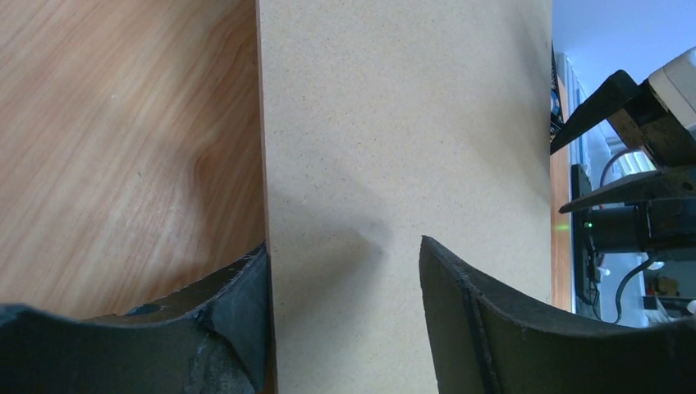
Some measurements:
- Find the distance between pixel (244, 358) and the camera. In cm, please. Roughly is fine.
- about 9 cm
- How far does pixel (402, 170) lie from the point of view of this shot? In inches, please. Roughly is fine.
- about 7 in
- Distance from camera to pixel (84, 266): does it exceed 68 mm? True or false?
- true
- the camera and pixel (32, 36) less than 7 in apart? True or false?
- true
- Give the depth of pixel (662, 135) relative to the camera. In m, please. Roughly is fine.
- about 0.27 m
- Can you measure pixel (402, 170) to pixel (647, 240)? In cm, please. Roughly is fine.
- about 43 cm
